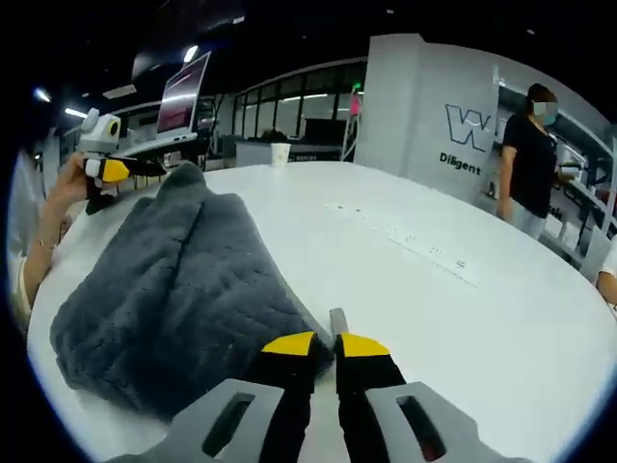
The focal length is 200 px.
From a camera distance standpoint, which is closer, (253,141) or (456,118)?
(456,118)

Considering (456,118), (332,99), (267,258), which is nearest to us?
(267,258)

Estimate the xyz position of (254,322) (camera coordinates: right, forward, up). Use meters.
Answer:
(-0.047, 0.136, -0.060)

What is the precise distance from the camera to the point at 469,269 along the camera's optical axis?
234 millimetres

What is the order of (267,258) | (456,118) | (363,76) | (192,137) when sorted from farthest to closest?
(363,76) > (456,118) > (192,137) > (267,258)

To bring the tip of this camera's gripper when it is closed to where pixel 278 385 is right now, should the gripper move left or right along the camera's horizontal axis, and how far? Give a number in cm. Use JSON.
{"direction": "left", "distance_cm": 2.6}

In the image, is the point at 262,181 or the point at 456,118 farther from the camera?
the point at 456,118

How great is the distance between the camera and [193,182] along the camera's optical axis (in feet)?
0.900

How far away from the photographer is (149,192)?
0.388m

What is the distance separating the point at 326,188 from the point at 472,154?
224.3 cm

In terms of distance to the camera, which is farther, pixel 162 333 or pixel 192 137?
pixel 192 137

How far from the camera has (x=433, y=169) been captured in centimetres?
207.4

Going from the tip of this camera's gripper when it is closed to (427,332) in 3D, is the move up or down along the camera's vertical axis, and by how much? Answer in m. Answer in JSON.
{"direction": "down", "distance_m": 0.022}

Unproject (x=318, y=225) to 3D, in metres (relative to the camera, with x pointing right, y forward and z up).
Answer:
(0.000, 0.300, 0.022)

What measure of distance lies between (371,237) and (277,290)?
165 mm

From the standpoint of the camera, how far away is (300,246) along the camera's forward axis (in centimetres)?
24.2

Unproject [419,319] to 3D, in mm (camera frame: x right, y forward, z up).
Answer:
(89, 156, -70)

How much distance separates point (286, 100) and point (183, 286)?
5079 millimetres

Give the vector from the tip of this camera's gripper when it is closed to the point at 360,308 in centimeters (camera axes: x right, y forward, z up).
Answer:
(2.4, 3.8, -0.3)

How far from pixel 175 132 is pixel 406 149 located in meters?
2.360

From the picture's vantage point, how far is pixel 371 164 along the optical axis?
244.9 centimetres

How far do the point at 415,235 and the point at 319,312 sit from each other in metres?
0.227

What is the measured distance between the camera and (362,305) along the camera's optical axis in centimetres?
16.9

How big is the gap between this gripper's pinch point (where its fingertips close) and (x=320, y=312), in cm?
3.1

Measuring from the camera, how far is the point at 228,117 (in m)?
5.203

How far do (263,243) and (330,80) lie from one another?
4.136 metres

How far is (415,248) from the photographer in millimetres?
270
